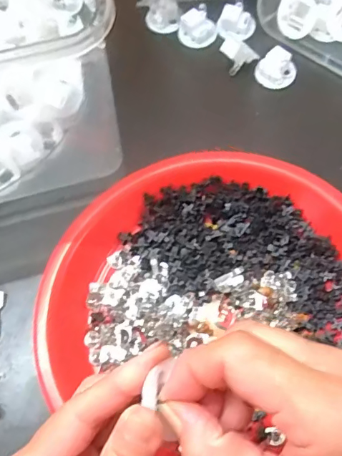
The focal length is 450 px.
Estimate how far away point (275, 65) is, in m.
0.365
